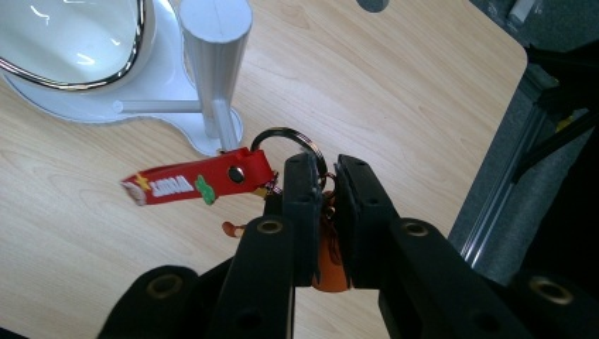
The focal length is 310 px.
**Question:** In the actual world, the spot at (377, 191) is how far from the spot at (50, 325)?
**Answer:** ~14.3 inches.

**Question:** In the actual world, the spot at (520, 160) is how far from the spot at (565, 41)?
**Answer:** ~23.9 inches.

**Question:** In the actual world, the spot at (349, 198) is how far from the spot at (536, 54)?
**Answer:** ~60.3 inches.

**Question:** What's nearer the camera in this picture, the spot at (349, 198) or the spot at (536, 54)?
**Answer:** The spot at (349, 198).

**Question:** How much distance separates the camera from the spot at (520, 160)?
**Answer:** ~49.6 inches.

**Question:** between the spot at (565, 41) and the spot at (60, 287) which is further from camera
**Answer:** The spot at (565, 41).

